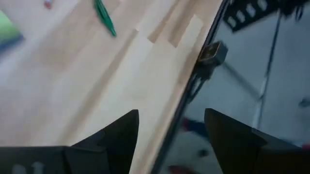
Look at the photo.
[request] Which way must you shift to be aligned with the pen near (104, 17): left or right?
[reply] Should be left.
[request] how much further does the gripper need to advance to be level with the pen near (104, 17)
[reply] Looks like 0.181 meters.
